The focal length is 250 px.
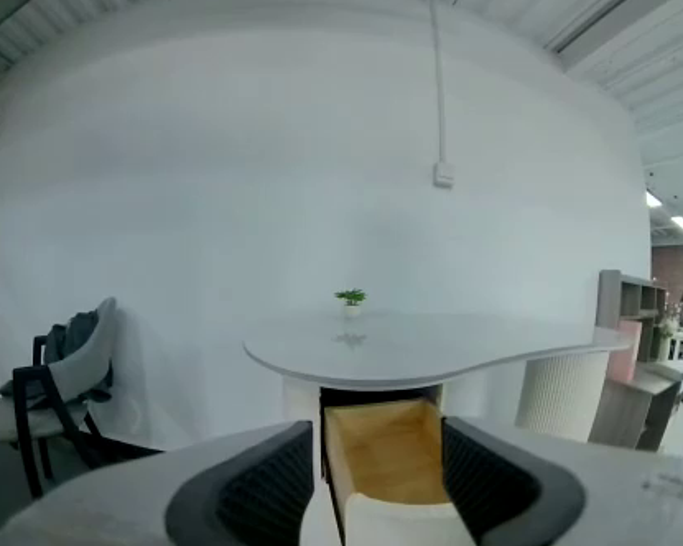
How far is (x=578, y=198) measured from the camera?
1.017 metres

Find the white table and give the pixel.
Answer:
(413, 349)

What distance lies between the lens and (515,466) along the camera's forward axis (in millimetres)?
51

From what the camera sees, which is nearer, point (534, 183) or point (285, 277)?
point (285, 277)

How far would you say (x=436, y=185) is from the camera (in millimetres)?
951

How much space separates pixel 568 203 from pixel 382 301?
119.3cm

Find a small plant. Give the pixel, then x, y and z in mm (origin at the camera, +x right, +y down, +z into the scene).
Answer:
(351,300), at (31, 86, 772)

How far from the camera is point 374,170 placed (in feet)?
3.065

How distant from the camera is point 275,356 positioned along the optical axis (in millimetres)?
384

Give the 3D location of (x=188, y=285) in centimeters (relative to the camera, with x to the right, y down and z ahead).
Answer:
(-58.0, 4.0, 87.3)

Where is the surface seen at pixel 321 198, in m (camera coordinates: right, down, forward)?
(-0.076, -0.282, 0.918)

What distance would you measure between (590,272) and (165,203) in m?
2.129

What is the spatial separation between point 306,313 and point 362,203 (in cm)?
46.6

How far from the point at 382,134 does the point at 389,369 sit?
94.3 centimetres

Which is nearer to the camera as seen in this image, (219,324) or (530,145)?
(219,324)

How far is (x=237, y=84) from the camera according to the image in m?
0.905

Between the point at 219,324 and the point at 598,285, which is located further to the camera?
the point at 598,285

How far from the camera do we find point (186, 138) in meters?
0.886

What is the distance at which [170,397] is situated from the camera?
85.1 cm
